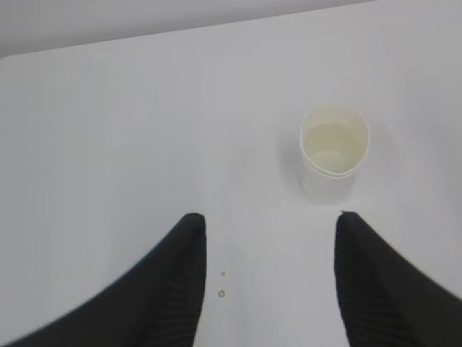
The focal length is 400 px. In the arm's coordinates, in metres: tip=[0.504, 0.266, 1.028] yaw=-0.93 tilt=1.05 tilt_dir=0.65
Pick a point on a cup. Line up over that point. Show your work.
Cup: pixel (334, 153)
Where the gripper would land: below the picture
Gap right in the picture ≈ 0.066 m
Gap up in the picture ≈ 0.205 m
Picture right, in the arm's axes = (cos(yaw), sin(yaw)) = (cos(-0.93), sin(-0.93)) = (0.598, -0.802)
Picture up, in the arm's axes = (-sin(yaw), cos(yaw)) = (0.802, 0.598)
Move = gap right * picture right + gap up * picture up = 0.066 * (0.598, -0.802) + 0.205 * (0.802, 0.598) = (0.204, 0.070) m
Target = tip + move = (0.504, 0.266) + (0.204, 0.070) = (0.708, 0.336) m
Distance to move = sqrt(0.204^2 + 0.070^2) = 0.216 m
Lined up before moving (within 0.02 m)? 0.216 >= 0.02, so no
